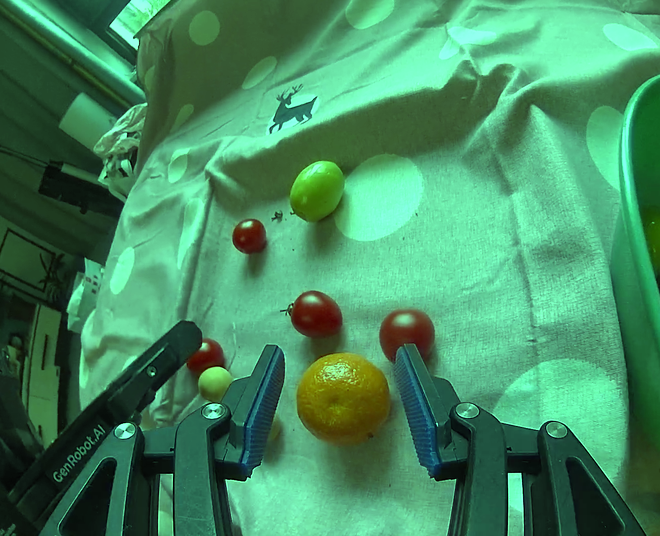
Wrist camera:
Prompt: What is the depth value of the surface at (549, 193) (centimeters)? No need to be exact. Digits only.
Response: 12

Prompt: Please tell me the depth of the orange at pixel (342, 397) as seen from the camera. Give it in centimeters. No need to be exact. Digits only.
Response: 12

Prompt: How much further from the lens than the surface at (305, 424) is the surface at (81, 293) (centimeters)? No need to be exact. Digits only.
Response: 62

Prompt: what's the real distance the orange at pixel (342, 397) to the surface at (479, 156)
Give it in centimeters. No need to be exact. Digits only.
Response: 16

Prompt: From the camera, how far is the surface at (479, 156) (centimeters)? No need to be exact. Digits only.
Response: 17

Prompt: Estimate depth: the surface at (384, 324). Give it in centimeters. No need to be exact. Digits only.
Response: 14

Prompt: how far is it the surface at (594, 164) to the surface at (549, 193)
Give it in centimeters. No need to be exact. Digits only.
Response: 6

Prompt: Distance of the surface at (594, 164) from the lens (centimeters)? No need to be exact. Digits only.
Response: 13

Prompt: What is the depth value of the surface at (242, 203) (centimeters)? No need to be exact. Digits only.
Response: 27

